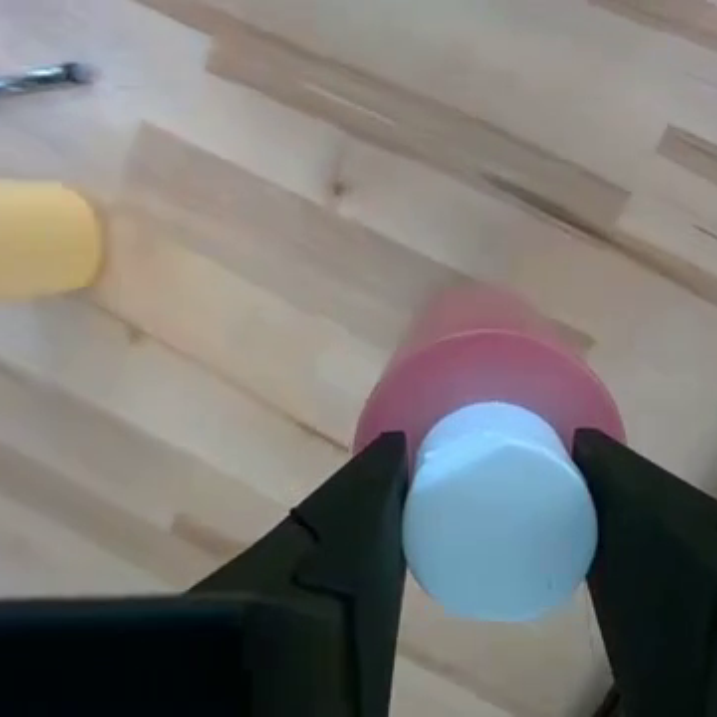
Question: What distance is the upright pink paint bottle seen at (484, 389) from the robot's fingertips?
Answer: about 13 mm

